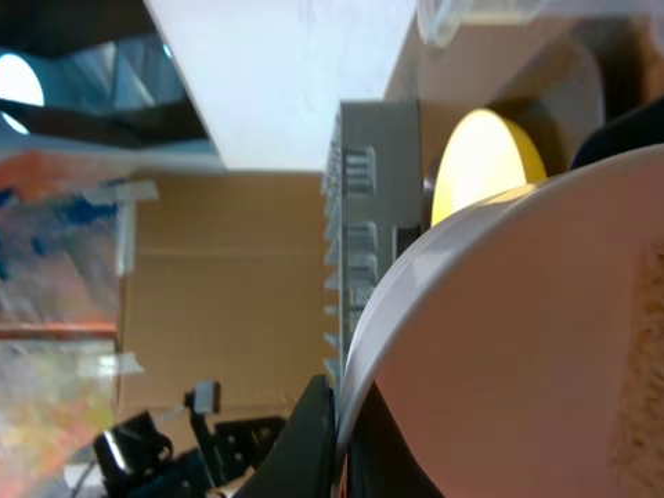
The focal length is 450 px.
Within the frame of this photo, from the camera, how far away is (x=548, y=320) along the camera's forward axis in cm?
12.0

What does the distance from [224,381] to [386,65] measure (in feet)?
2.71

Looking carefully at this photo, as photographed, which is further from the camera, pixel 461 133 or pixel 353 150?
pixel 353 150

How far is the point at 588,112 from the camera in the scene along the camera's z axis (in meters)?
0.22

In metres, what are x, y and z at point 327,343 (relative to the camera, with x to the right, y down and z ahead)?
(-0.012, 0.239, 1.137)

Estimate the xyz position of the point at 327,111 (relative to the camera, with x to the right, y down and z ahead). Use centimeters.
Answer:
(-0.9, -27.0, 87.8)

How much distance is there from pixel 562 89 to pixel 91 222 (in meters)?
1.19

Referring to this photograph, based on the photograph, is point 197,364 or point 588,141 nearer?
point 588,141

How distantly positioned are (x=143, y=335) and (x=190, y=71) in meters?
0.68

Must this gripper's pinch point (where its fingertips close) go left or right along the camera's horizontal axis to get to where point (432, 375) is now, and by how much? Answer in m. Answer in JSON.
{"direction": "right", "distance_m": 0.026}

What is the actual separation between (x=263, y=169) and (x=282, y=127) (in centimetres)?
26.1

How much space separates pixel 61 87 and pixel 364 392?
1.30m

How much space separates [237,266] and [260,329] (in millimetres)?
174

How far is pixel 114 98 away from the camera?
1.11 meters

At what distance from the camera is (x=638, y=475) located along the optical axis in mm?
128

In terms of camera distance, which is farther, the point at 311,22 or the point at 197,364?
the point at 197,364

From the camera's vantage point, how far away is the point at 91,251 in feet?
3.79

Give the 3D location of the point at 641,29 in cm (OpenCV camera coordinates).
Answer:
(13.2, -9.3, 18.8)

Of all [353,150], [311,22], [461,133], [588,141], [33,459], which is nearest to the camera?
[588,141]

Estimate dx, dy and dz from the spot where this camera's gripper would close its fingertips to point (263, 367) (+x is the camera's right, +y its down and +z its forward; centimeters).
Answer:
(-17.2, 26.2, 103.4)

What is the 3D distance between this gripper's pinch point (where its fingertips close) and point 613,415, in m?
0.09

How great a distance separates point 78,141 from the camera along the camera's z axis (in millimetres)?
1181

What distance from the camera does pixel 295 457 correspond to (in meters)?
0.07

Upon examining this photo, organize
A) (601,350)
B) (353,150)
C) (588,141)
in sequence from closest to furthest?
(601,350)
(588,141)
(353,150)

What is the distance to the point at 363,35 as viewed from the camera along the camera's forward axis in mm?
645

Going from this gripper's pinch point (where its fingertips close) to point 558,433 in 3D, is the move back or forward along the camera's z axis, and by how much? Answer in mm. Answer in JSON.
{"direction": "forward", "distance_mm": 36}

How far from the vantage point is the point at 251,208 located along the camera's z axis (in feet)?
3.89
